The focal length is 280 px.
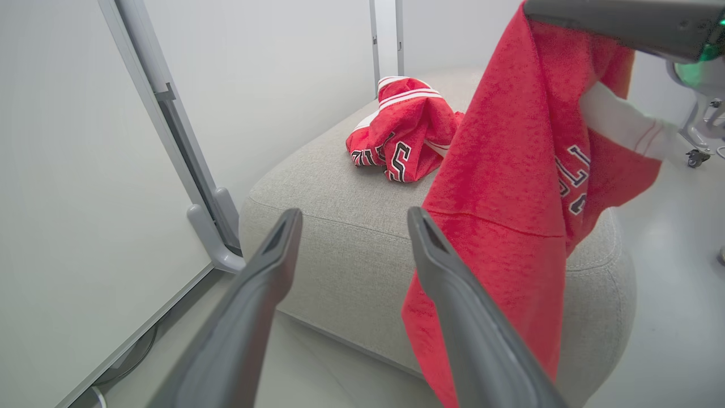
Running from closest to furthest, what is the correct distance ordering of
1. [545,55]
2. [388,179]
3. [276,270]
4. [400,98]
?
[276,270]
[545,55]
[400,98]
[388,179]

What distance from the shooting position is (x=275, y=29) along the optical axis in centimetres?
79.7

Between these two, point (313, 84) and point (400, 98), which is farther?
point (313, 84)

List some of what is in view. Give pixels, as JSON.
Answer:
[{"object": "hanging garment", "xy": [510, 199]}]

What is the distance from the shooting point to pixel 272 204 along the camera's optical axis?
16.99 inches

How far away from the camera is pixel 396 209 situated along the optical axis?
13.74 inches

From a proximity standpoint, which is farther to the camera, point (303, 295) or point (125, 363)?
point (125, 363)

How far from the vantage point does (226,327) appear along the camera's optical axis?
0.203 ft

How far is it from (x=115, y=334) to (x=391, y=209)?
610mm

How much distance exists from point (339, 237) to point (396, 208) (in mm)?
83

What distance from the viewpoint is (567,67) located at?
143mm

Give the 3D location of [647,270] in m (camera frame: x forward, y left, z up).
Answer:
(0.599, -0.641, -0.169)

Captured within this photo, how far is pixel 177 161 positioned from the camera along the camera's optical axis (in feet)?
1.974

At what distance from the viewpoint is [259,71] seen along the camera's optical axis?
766 mm

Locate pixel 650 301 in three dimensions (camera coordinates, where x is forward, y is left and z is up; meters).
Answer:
(0.538, -0.585, -0.217)

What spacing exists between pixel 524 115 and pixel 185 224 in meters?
0.708

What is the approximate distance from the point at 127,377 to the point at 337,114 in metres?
1.031

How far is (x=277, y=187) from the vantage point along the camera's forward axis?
1.483ft
